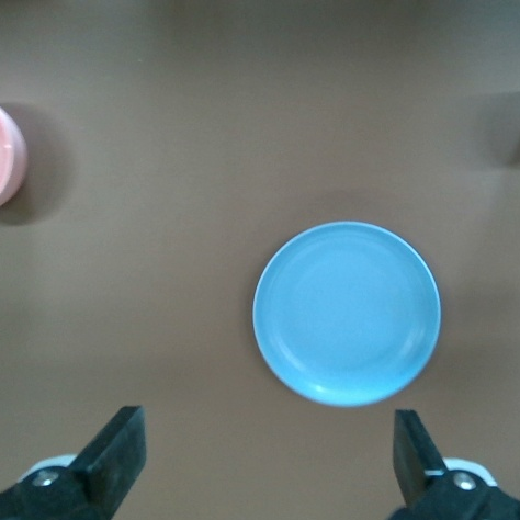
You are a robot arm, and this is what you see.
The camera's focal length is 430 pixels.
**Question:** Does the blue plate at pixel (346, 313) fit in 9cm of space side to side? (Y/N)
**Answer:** N

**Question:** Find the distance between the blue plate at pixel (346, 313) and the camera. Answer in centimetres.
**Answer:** 47.3

